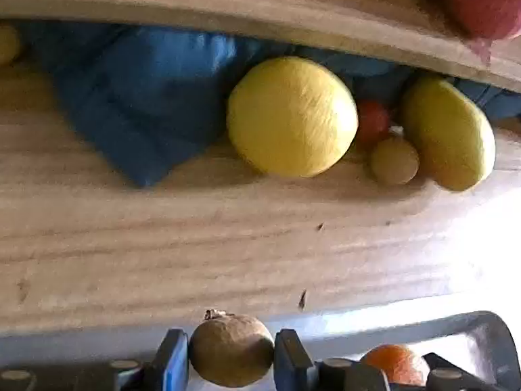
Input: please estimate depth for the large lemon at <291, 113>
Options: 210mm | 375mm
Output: 210mm
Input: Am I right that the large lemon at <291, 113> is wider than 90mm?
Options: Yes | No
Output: No
